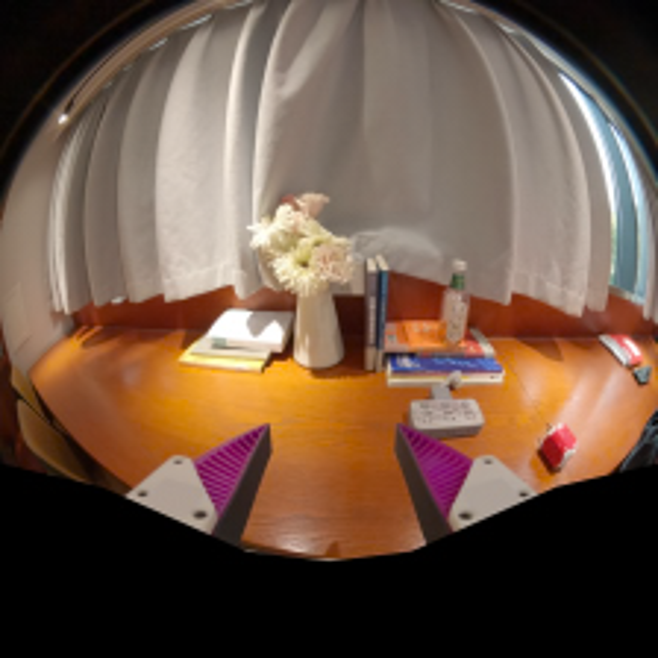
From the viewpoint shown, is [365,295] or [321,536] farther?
[365,295]

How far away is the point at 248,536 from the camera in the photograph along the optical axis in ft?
0.813

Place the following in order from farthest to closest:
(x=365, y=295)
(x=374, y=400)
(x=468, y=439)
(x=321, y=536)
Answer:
1. (x=365, y=295)
2. (x=374, y=400)
3. (x=468, y=439)
4. (x=321, y=536)

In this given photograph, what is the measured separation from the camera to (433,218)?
1.962 ft

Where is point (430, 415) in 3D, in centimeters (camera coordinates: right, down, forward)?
(17.7, 15.3, 40.8)

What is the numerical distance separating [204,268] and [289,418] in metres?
0.476

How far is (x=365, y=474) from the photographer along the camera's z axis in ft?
1.143

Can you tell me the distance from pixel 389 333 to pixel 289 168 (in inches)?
18.46

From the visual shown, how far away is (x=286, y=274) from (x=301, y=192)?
247 mm

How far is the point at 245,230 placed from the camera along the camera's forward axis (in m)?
0.526

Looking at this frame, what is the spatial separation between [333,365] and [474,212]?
0.521 metres

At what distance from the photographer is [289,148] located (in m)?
0.452

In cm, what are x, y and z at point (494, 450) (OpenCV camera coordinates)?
(29.2, 21.6, 34.3)

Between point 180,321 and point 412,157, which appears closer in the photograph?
point 412,157

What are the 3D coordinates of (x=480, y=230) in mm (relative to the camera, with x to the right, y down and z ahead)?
(364, -236, 510)

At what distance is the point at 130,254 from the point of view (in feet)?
1.960

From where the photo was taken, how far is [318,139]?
0.523 m

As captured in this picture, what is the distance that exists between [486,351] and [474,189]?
40.4 centimetres

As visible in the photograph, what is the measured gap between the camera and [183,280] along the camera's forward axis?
622 mm

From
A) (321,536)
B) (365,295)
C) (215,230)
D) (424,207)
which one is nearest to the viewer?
(321,536)

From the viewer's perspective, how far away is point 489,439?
14.58 inches

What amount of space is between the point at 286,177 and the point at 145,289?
57.1 centimetres

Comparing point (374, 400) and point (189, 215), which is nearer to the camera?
point (374, 400)
